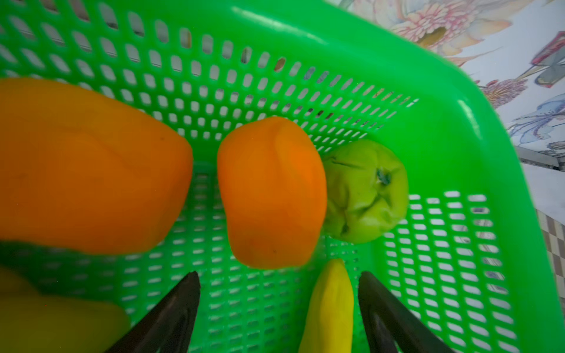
Which object lies further away from the lens, pixel (247, 79) or pixel (426, 143)?
Answer:
Pixel (426, 143).
How far off is pixel (297, 89) from whoever took this picture (cm)?
Answer:
9.8 centimetres.
Along the viewing direction, how far away is pixel (377, 191) (cm)?
Answer:
11.4 centimetres.
